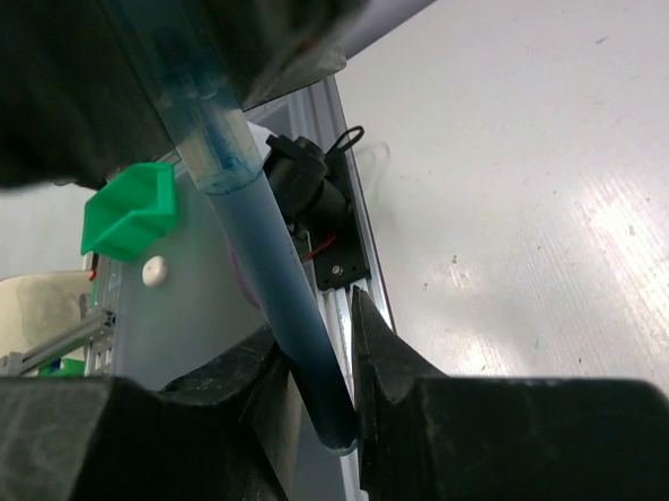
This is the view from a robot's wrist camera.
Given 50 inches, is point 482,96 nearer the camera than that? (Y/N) Y
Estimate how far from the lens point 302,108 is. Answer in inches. Roughly 27.8 inches
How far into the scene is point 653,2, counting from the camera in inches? Roughly 17.3 inches
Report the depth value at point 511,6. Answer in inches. Roughly 21.3 inches
